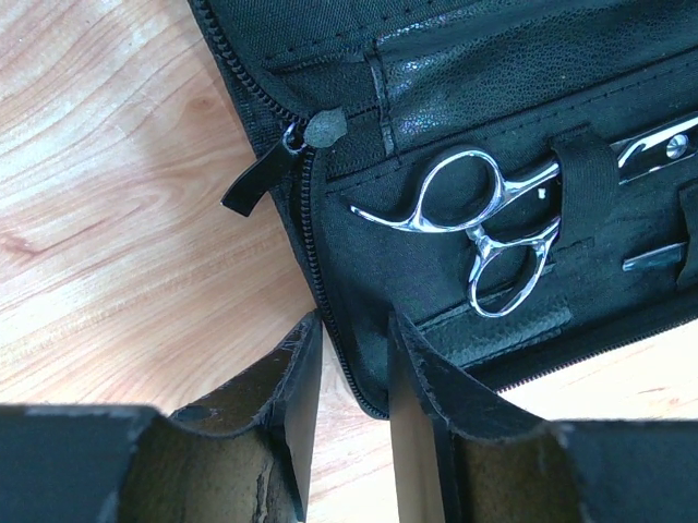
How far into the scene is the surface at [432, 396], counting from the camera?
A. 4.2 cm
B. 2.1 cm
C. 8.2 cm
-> C. 8.2 cm
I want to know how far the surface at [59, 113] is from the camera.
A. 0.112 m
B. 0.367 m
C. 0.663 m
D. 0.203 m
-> A. 0.112 m
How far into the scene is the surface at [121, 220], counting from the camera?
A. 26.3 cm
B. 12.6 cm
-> B. 12.6 cm
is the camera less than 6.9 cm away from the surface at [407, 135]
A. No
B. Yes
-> A. No
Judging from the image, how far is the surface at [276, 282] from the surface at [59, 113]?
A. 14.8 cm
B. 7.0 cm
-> B. 7.0 cm
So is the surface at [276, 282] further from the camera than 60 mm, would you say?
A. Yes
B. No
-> A. Yes
